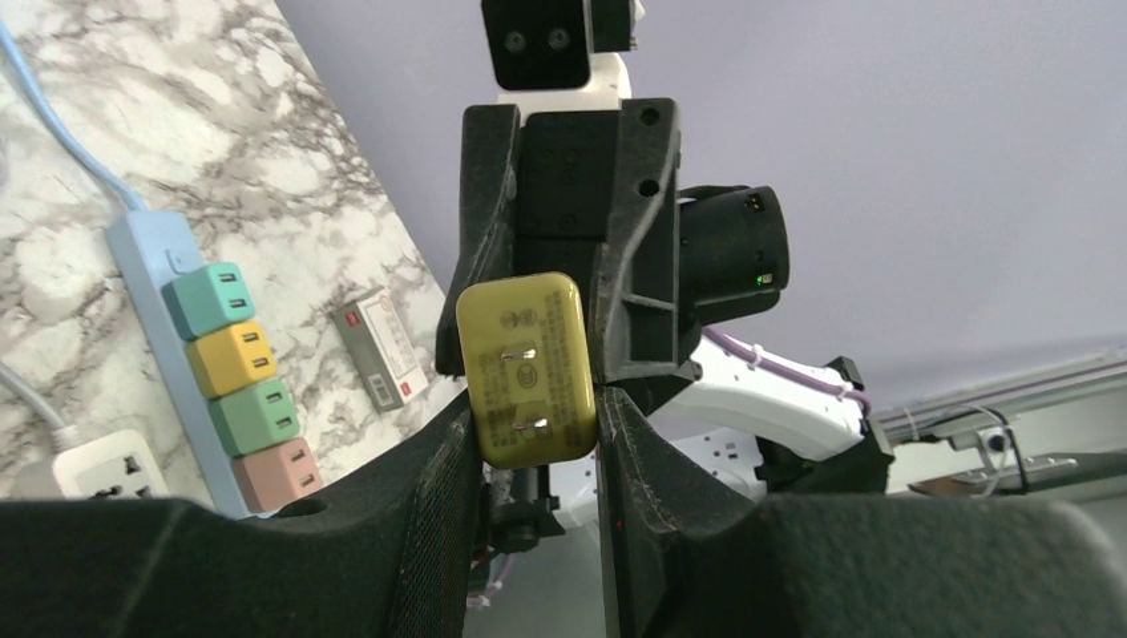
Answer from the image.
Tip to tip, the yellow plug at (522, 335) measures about 4.0 cm.
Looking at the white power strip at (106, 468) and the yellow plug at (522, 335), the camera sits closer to the yellow plug.
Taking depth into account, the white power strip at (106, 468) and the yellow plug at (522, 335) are 32.4 cm apart.
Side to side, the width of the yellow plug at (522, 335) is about 2.6 cm.
